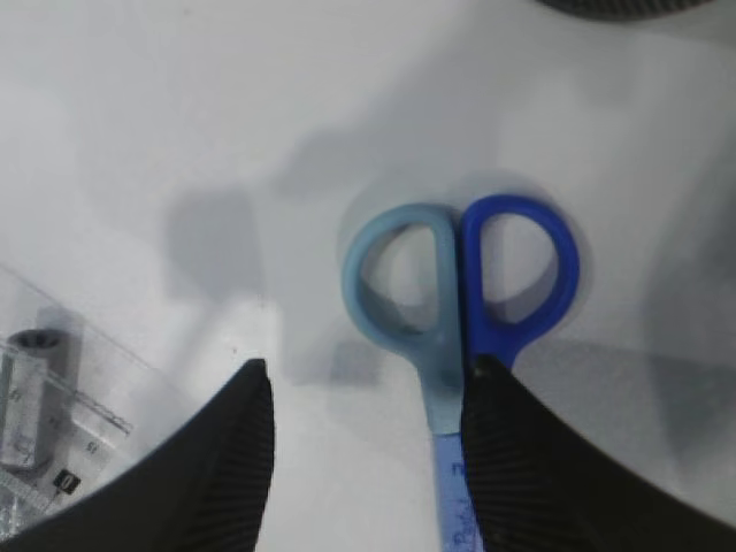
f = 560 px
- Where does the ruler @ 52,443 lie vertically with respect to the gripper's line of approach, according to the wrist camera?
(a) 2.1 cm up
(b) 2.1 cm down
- b
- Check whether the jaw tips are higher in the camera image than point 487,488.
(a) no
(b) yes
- b
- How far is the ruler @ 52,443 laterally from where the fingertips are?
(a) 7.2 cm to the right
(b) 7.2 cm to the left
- b
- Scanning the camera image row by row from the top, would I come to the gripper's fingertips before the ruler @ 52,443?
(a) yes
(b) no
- a
